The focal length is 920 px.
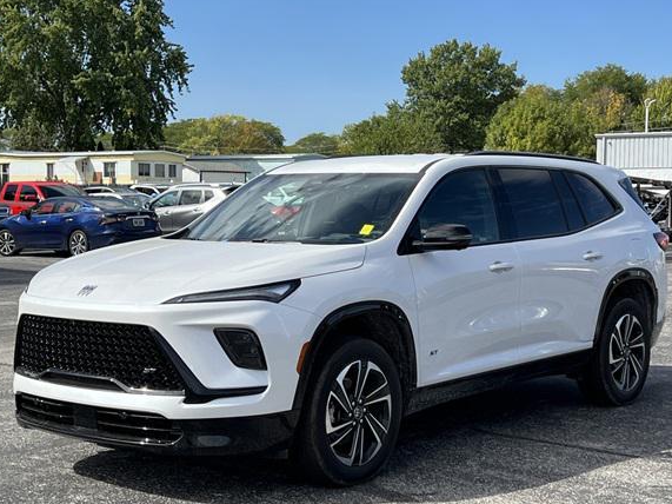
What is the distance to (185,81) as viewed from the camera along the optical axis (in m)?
65.2

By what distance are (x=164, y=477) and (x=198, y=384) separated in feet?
3.11

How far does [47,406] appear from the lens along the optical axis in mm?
4727

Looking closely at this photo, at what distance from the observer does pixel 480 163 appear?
20.0 ft

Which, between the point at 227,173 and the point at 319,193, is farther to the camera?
the point at 227,173

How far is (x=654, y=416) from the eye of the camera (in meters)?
6.65

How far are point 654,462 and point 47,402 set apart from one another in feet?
11.4

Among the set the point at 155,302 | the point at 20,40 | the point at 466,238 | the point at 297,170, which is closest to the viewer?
the point at 155,302

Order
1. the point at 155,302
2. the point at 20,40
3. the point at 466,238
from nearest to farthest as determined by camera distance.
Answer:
the point at 155,302
the point at 466,238
the point at 20,40

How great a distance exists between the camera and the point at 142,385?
4.42 m

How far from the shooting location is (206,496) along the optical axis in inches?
185

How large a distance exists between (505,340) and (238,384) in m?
2.13

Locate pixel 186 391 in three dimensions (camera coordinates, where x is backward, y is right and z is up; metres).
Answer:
(-4.33, -0.70, -0.66)

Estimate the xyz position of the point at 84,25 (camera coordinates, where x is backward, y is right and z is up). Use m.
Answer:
(-62.18, -16.96, 15.26)

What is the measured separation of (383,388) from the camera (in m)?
4.96

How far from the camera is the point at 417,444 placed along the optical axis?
575 centimetres

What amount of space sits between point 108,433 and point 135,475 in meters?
0.67

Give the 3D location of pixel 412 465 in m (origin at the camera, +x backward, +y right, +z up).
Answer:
(-5.28, 0.44, -1.23)

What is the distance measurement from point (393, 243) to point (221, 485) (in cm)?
162

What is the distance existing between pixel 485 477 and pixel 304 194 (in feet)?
6.77

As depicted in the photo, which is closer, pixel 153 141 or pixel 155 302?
pixel 155 302

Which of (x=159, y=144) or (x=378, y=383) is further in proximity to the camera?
(x=159, y=144)

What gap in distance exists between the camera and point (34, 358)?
15.9 ft
